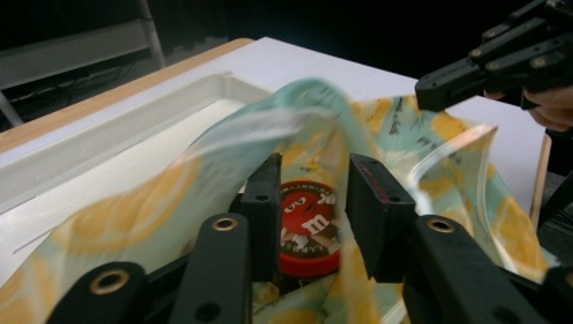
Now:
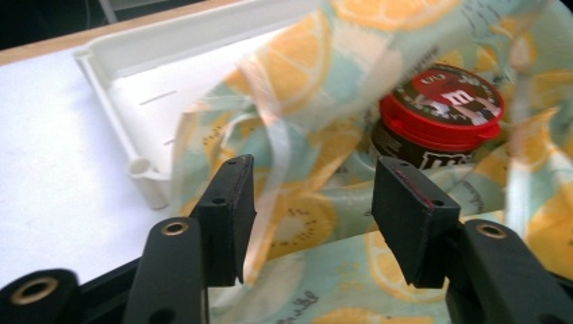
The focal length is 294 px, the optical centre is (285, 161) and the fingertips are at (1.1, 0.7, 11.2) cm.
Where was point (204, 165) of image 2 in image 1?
out of view
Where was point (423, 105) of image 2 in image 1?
[285, 242]
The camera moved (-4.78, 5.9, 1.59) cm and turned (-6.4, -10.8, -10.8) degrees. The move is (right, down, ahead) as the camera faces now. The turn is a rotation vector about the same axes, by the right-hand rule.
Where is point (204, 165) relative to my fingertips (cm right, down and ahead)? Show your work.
Same point in image 1: out of view, so can't triangulate
Depth by eye ~ 13.1 cm
Right of the camera = (x - centre x) * depth / focal length = (204 - 285) * 13.1 / 294 = -3.6 cm
Down from the camera = (y - centre y) * depth / focal length = (165 - 161) * 13.1 / 294 = 0.2 cm
From the fingertips = (right, down, depth) - fingertips = (-3.6, 0.2, 13.1) - (1.1, 0.7, 11.2) = (-4.7, -0.5, 1.9) cm
Between the fingers? no
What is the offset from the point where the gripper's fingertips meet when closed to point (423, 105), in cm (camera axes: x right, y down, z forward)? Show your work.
Same point in image 1: (285, 242)
Lens distortion: small
Corrected for the turn = (285, 242) rotated by (6.4, 10.8, 10.8) degrees = (328, 212)
Shift in y = 212 - 105 = 107 px
Pixels from centre = 212 - 161 = 51 px
Depth = (focal length * move down - pixels from centre * move ahead) / shift = (294 * 5.9 - 51 * 1.59) / 107 = (1734.6 - 81.09) / 107 = 1653.51 / 107 = 15.5 cm
Right of the camera = (x - centre x) * depth / focal length = (423 - 285) * 15.5 / 294 = 7.3 cm
Down from the camera = (y - centre y) * depth / focal length = (105 - 161) * 15.5 / 294 = -3.0 cm
From the fingertips = (right, down, depth) - fingertips = (7.3, -3.0, 15.5) - (1.1, 0.7, 11.2) = (6.2, -3.7, 4.3) cm
Between the fingers? no
